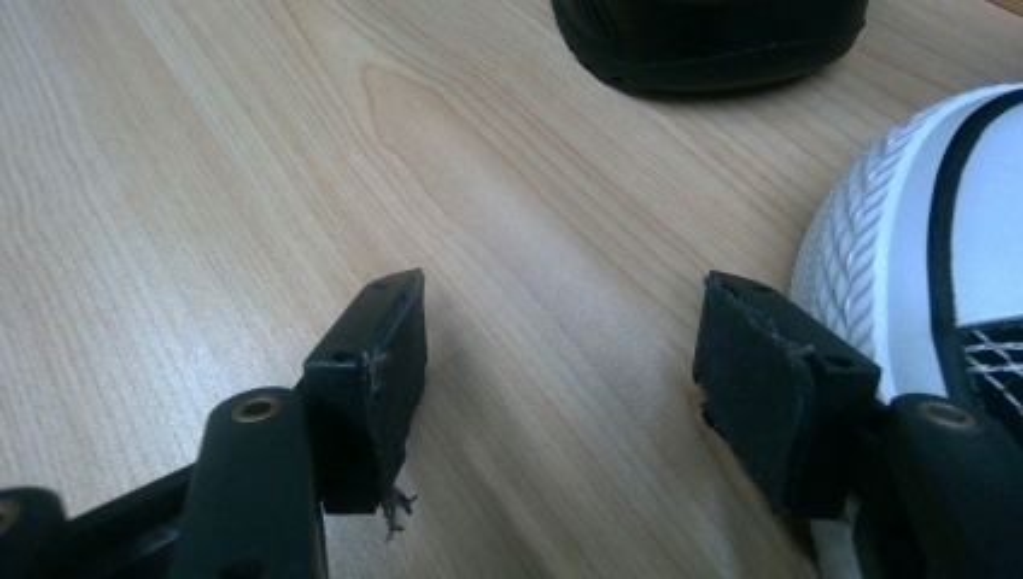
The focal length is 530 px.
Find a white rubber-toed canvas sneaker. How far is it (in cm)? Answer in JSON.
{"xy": [908, 278], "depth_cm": 7.8}
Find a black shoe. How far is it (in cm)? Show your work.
Location: (655, 44)
Opposite edges: (568, 45), (850, 45)
Size in pixels = 850 − 568 = 282 px
Real size ≈ 7.6 cm
Depth = focal length × real size ÷ size in pixels = 530 × 7.6 ÷ 282 = 14.3 cm
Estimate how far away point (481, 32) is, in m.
0.165
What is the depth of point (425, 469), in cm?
10.0
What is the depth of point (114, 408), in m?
0.106
